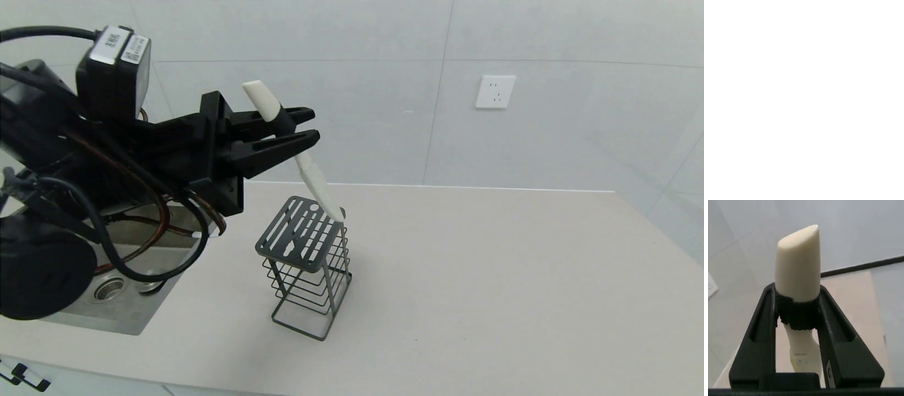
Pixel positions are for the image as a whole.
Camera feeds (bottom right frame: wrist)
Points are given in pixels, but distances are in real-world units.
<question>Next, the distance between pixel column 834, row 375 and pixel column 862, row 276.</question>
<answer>approximately 930 millimetres</answer>
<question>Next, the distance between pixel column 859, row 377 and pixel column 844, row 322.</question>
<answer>approximately 27 millimetres</answer>
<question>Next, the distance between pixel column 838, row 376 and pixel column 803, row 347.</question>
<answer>approximately 55 millimetres</answer>
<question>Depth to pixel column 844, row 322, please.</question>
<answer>approximately 87 millimetres</answer>
